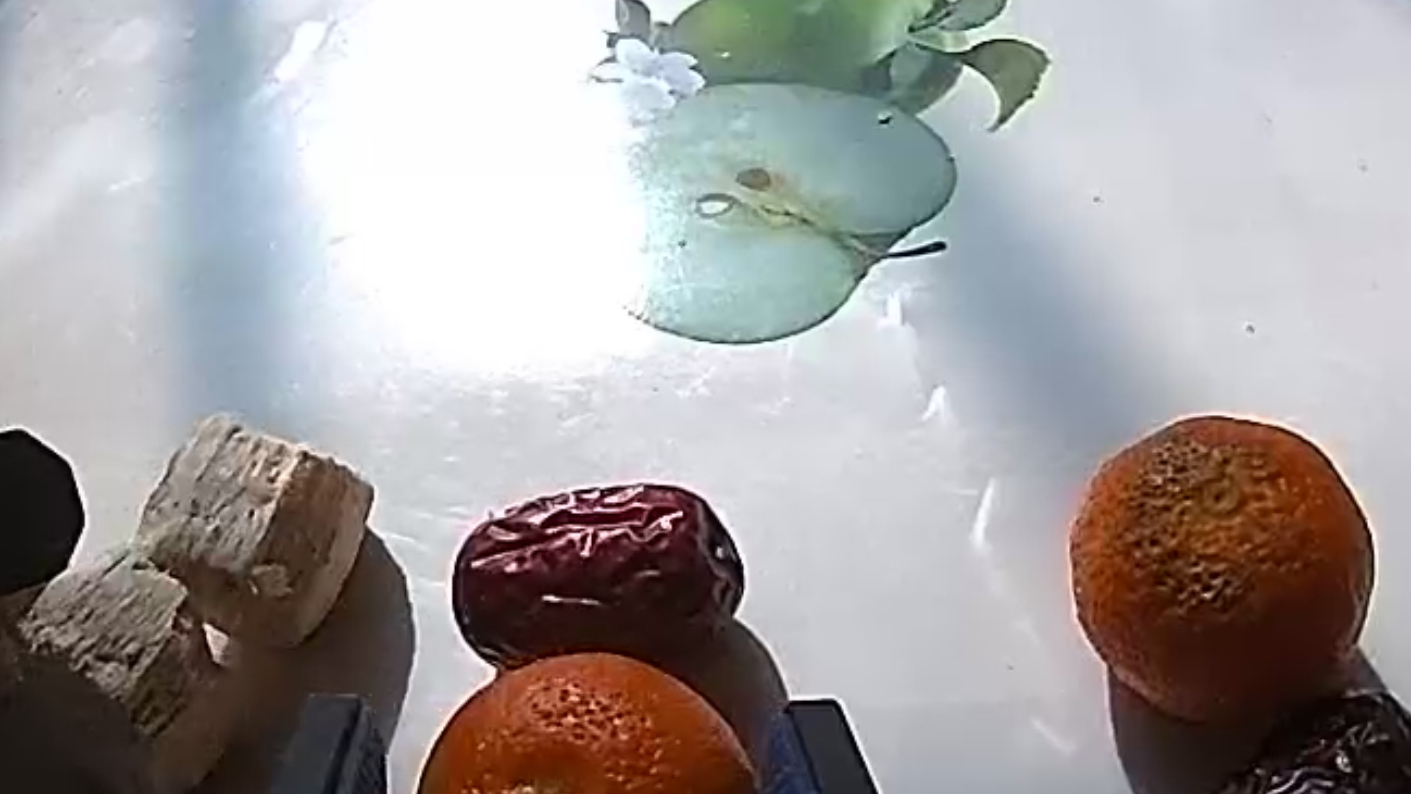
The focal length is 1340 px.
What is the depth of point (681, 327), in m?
0.185
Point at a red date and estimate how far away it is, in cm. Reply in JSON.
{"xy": [609, 568], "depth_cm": 14.1}
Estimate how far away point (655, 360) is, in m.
0.182
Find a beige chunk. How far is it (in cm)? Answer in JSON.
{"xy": [248, 518], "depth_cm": 15.3}
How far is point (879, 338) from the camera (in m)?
0.175
